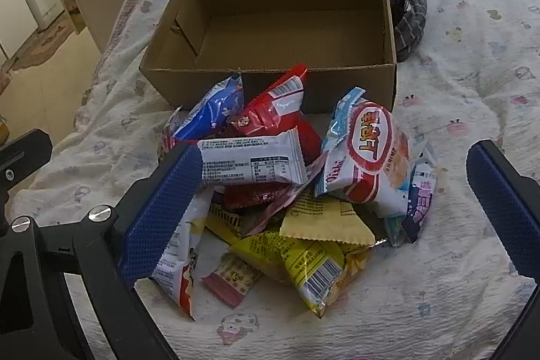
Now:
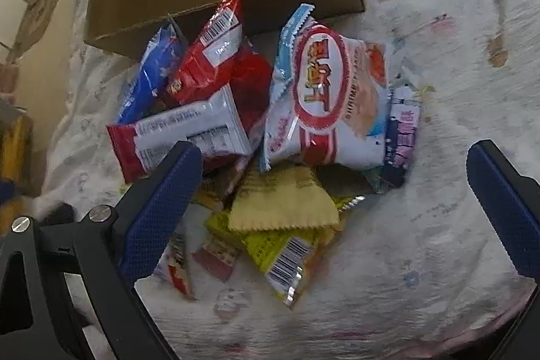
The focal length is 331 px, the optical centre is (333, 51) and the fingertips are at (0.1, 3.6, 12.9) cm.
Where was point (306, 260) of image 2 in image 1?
[338, 280]
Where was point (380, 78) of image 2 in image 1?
[406, 156]
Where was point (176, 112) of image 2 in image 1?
[244, 139]
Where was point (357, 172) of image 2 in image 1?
[383, 221]
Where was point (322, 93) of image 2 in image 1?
[372, 145]
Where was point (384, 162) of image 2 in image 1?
[407, 214]
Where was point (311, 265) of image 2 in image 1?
[340, 286]
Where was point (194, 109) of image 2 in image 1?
[262, 140]
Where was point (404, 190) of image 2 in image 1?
[417, 243]
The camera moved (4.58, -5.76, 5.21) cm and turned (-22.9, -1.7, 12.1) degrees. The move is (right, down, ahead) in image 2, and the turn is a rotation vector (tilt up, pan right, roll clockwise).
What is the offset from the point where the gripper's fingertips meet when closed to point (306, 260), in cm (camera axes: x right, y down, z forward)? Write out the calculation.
Match in image 1: (338, 280)
Lens distortion: noticeable, but triangulation still works here
With the camera's turn undone = (338, 280) rotated by (22.9, 1.7, -12.1) degrees = (374, 115)
Parallax in y = 115 − 260 = -145 px
Pixels from centre = 115 − 51 = 64 px
Depth = (focal length × move down − pixels from centre × move ahead) ÷ parallax = (331 × (-5.76) − 64 × 5.21) ÷ (-145) = (-1906.56 − 333.44) ÷ (-145) = -2240 ÷ (-145) = 15.4 cm
Right of the camera ≈ -1.5 cm
Down from the camera ≈ 11.4 cm
From the fingertips = (right, down, depth) − fingertips = (-1.5, 11.4, 15.4) − (0.1, 3.6, 12.9) = (-1.6, 7.8, 2.5) cm
Would the fingertips close on that exact spot? no
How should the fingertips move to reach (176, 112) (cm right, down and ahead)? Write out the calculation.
Match in image 1: (244, 139)
Lens distortion: noticeable, but triangulation still works here
With the camera's turn undone = (244, 139) rotated by (22.9, 1.7, -12.1) degrees = (263, 20)
Parallax in y = 20 − 112 = -92 px
Pixels from centre = 20 − 51 = -31 px
Depth = (focal length × move down − pixels from centre × move ahead) ÷ parallax = (331 × (-5.76) − (-31) × 5.21) ÷ (-92) = (-1906.56 − (-161.51)) ÷ (-92) = -1745.05 ÷ (-92) = 19.0 cm
Right of the camera ≈ -9.9 cm
Down from the camera ≈ 3.9 cm
From the fingertips = (right, down, depth) − fingertips = (-9.9, 3.9, 19.0) − (0.1, 3.6, 12.9) = (-10.0, 0.3, 6.1) cm
Would the fingertips close on that exact spot? no
